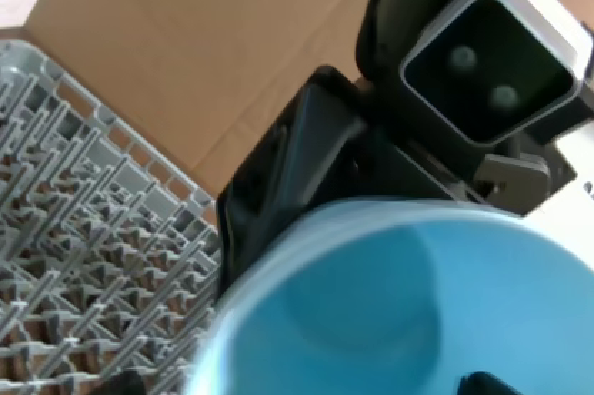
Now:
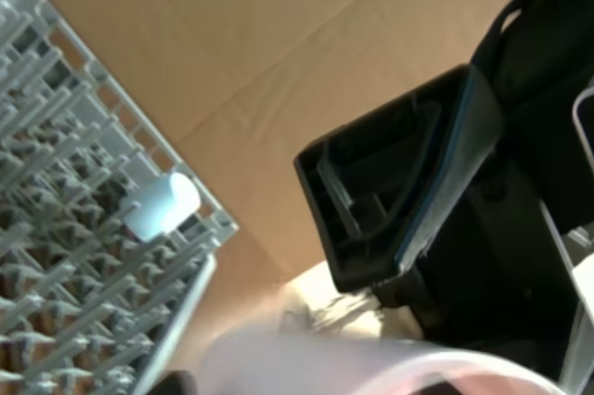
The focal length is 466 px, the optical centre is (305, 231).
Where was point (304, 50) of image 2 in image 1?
[301, 58]
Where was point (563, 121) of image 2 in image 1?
moved
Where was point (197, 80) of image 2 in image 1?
[203, 106]
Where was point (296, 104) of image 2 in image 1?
hidden
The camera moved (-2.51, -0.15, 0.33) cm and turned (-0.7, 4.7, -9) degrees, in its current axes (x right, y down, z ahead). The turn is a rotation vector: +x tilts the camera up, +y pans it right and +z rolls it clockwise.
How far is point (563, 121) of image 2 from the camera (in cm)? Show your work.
In image 1: it moved, so can't triangulate
Estimated depth ≈ 15.5 cm
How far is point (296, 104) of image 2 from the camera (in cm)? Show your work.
In image 1: hidden, so can't triangulate
Estimated depth ≈ 91.4 cm
